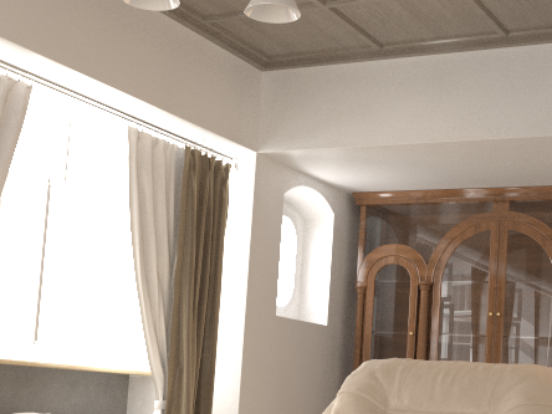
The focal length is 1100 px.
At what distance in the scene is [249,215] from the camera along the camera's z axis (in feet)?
24.1

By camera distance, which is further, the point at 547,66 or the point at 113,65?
the point at 547,66

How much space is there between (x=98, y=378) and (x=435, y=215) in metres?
2.78

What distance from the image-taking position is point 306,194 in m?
8.20

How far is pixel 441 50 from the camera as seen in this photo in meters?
6.83

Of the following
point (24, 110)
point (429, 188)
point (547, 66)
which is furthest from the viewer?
point (429, 188)

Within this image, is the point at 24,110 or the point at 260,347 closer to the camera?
the point at 24,110

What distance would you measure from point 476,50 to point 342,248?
227cm

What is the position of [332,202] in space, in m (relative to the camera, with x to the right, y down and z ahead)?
(0.43, -0.03, 8.39)

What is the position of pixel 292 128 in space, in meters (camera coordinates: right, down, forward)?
(0.11, -0.51, 7.31)

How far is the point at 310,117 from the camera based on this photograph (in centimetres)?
725

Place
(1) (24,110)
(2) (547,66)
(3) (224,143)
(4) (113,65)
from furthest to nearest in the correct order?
1. (3) (224,143)
2. (2) (547,66)
3. (4) (113,65)
4. (1) (24,110)

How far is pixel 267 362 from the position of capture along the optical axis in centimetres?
747

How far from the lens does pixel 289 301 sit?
8219 millimetres

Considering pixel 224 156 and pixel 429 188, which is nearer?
pixel 224 156

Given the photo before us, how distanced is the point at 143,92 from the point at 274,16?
304 cm

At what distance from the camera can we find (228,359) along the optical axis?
7.22 metres

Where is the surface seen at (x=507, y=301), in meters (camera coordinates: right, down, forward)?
(1.66, 0.68, 7.86)

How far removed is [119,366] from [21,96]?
2.59 m

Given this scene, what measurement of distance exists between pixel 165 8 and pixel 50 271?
4.05 meters

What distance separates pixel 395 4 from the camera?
6232 millimetres

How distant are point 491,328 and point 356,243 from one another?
1.39 metres

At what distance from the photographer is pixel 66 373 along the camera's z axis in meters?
7.00
